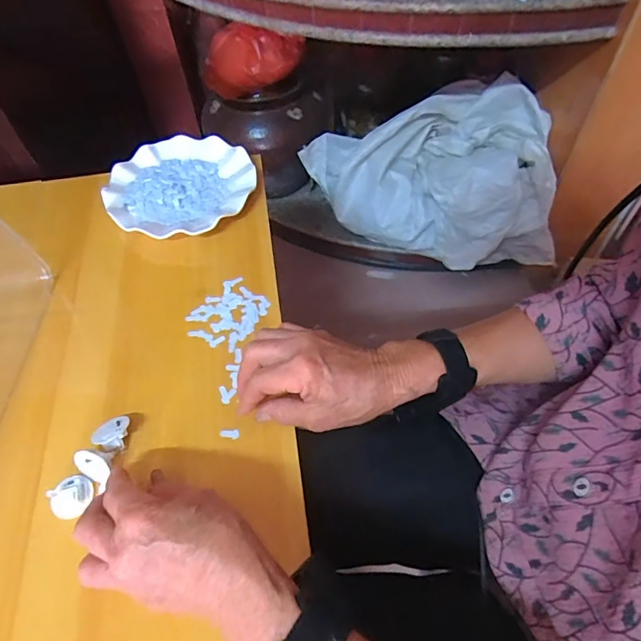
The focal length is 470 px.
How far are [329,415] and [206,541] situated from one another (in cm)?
12.8

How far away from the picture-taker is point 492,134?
38.73 inches

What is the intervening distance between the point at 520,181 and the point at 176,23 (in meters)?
0.791

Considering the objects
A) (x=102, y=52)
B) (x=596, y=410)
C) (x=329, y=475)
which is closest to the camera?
(x=596, y=410)

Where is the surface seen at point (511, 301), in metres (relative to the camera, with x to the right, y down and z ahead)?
(0.442, -0.045, 1.081)

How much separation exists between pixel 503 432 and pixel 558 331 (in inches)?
4.87

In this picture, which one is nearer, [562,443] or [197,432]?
[562,443]

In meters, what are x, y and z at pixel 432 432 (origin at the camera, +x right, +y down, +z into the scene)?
(0.108, 0.108, 0.448)

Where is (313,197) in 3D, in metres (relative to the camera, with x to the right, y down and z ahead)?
(-0.018, -0.331, 1.250)

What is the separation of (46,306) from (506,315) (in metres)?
0.472

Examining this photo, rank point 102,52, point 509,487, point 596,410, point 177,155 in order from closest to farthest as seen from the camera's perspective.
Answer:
1. point 596,410
2. point 509,487
3. point 177,155
4. point 102,52

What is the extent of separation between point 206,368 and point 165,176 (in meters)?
0.293

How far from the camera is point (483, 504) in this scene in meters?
0.405

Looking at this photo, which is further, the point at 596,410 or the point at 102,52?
the point at 102,52

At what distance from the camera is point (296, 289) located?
1513 millimetres

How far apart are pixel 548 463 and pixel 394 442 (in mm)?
144

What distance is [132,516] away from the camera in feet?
0.944

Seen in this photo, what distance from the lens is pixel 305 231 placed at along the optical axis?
1175 mm

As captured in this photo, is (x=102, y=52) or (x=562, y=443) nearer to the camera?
(x=562, y=443)

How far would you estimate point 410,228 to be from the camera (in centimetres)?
103.2

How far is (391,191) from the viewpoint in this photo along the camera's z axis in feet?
3.269

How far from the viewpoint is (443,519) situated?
44.2 centimetres

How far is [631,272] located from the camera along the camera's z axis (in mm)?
345
